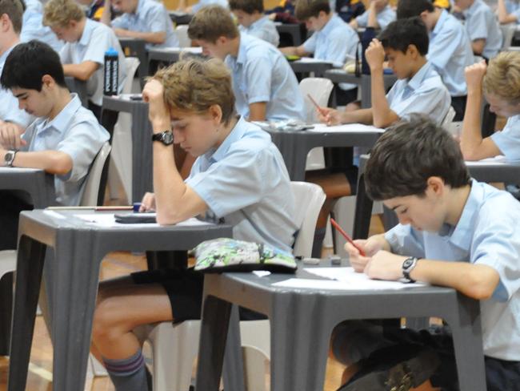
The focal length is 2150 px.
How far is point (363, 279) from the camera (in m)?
4.197
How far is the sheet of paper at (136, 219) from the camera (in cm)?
522.5
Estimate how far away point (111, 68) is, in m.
10.515
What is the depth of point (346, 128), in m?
8.327
